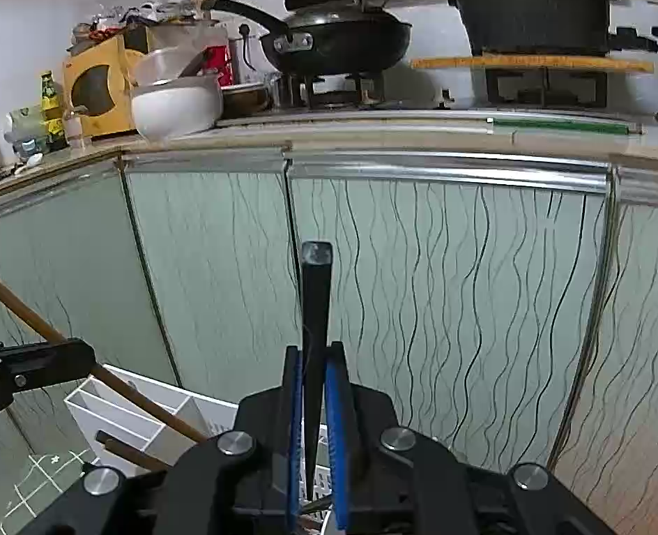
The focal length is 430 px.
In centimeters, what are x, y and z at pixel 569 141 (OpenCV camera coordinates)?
(27.0, -13.8, 41.1)

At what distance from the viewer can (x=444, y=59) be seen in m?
0.606

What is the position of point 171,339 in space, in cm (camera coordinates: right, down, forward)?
(-39.6, 18.3, 102.1)

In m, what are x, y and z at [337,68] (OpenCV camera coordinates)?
(0.019, -0.389, 0.779)

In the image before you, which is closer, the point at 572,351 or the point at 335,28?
the point at 572,351

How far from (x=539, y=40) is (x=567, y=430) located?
593 mm

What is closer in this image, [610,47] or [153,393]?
[153,393]

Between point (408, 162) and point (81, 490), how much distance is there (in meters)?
0.515

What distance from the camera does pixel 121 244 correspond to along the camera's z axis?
892 millimetres

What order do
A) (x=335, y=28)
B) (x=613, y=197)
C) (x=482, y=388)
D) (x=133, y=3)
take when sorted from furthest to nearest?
(x=133, y=3)
(x=335, y=28)
(x=482, y=388)
(x=613, y=197)

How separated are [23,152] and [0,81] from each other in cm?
25.9

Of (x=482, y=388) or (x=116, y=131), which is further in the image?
(x=116, y=131)

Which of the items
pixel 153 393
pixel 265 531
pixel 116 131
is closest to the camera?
pixel 265 531

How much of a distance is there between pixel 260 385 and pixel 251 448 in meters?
0.849

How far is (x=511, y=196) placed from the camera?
47.0 centimetres

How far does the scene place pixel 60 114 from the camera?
3.675 ft

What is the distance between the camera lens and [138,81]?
756 mm

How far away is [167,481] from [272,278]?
0.670 metres

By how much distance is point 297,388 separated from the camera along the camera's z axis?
0.103m

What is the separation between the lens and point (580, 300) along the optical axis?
46.5cm

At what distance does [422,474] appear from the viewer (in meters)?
0.072

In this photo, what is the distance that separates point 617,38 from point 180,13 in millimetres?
1078

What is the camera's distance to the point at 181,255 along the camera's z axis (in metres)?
0.852
